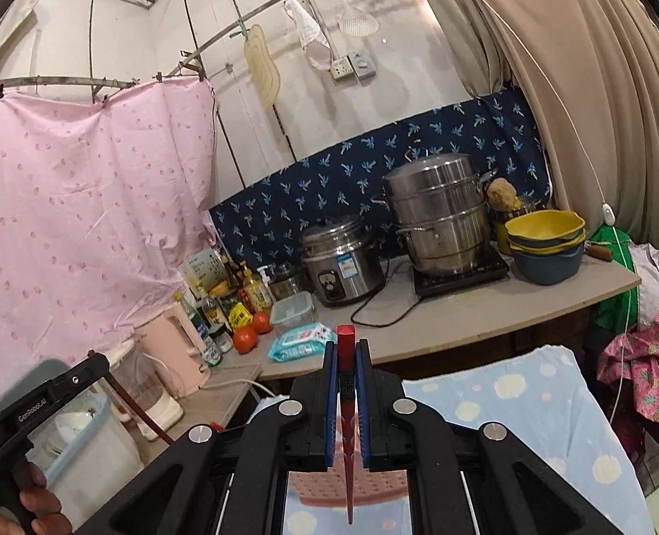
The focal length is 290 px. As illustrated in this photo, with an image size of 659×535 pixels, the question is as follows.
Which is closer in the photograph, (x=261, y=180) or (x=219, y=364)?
(x=219, y=364)

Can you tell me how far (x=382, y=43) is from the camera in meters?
0.957

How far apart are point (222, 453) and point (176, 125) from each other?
1357mm

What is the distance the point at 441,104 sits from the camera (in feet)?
3.302

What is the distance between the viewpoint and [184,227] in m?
1.129

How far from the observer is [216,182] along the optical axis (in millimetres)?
1330

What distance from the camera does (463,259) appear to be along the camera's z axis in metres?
0.739

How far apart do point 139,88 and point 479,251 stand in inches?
56.06

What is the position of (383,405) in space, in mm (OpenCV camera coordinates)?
(15, 39, 76)

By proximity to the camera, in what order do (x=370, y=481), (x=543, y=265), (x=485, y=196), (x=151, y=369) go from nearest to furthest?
(x=370, y=481), (x=543, y=265), (x=151, y=369), (x=485, y=196)

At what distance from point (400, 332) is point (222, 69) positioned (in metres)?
1.409

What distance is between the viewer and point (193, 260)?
1.169 meters

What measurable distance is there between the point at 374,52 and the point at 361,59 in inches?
3.07

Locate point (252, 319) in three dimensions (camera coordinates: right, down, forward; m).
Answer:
(-0.273, 0.182, 0.996)

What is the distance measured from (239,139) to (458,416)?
4.450ft

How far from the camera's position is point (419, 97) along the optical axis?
1016 millimetres

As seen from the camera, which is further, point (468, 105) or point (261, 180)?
point (261, 180)

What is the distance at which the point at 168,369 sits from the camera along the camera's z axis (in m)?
0.675

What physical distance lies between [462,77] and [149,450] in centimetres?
162.1

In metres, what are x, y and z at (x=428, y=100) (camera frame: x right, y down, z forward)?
(0.396, -0.695, 1.012)

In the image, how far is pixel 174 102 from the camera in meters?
1.007

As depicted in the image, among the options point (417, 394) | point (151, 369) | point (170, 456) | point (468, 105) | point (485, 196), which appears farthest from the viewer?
point (468, 105)
